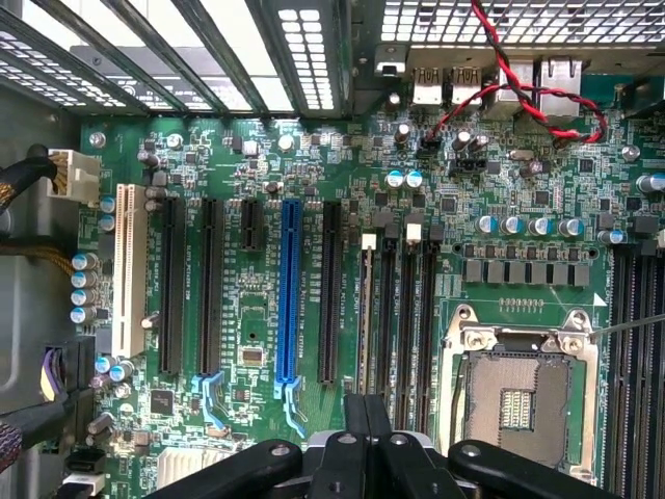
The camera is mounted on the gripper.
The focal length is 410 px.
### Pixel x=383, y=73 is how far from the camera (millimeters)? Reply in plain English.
Close to 182 millimeters.

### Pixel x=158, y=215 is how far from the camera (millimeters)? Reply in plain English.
Close to 212 millimeters.

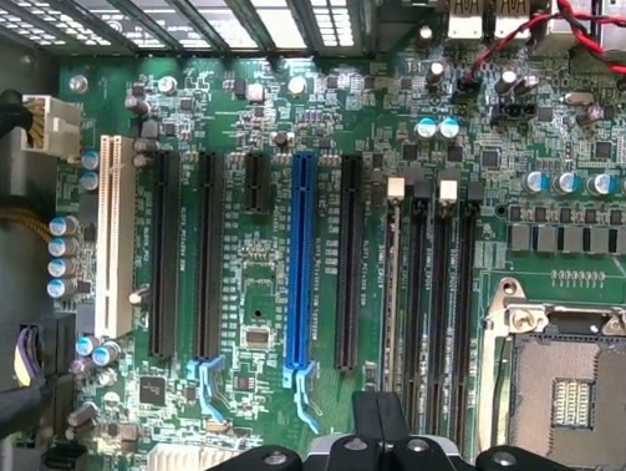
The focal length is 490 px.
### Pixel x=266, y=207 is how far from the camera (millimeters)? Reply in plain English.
Close to 213 millimeters.

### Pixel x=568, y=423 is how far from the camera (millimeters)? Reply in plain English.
Close to 200 millimeters.

